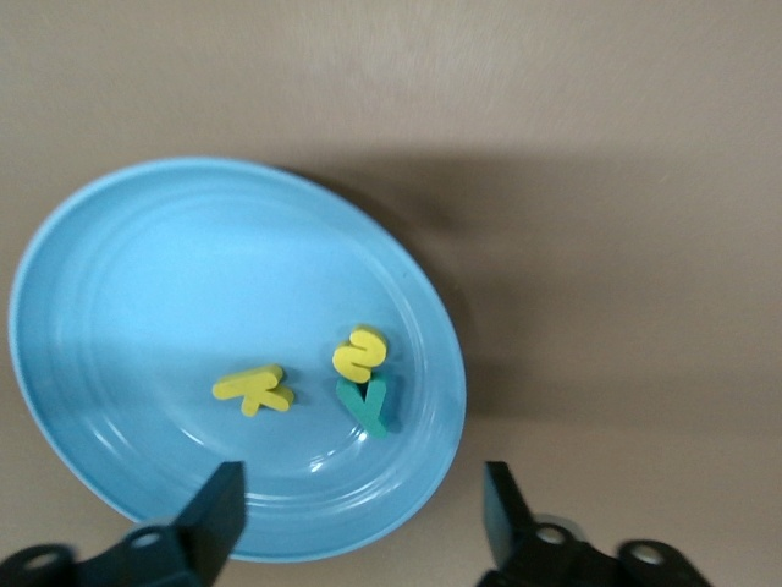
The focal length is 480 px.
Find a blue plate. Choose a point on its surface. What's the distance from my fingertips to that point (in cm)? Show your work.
Where the fingertips would meet: at (365, 478), depth ≈ 16.4 cm
Blue plate: at (180, 274), depth ≈ 20.2 cm
Ahead = object depth - fingertip depth = 20.2 - 16.4 = 3.8 cm
Right of the fingertips ≈ -8.2 cm
Down from the fingertips ≈ -7.3 cm
Total distance = √(ahead² + right² + down²) = √(3.8² + (-8.2)² + (-7.3)²) = 11.6 cm
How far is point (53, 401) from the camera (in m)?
0.214
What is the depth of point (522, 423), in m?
0.228
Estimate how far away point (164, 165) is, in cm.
16.7
